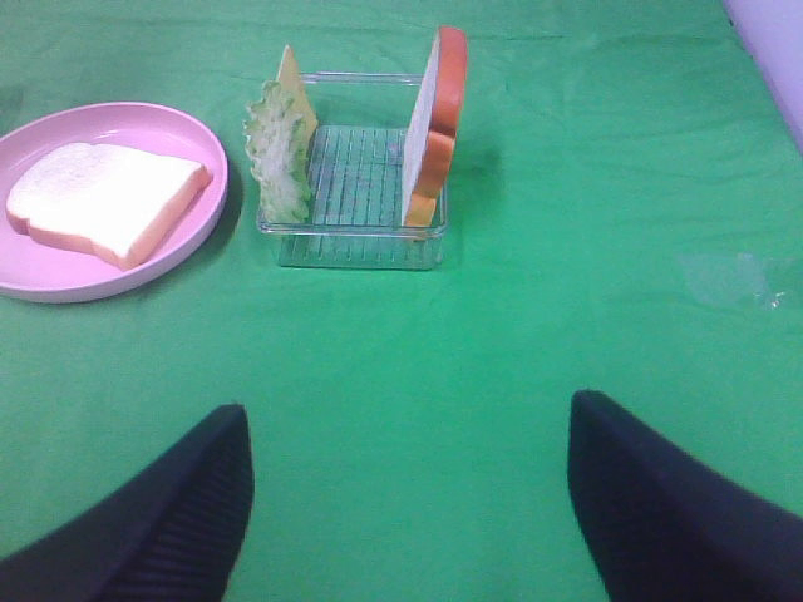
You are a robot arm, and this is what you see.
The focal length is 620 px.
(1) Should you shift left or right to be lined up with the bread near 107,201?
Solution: From what I can see, left.
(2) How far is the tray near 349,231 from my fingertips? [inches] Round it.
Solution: Distance is 13 in.
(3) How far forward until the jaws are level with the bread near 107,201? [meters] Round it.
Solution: 0.36 m more.
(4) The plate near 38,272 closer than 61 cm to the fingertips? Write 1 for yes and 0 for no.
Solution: 1
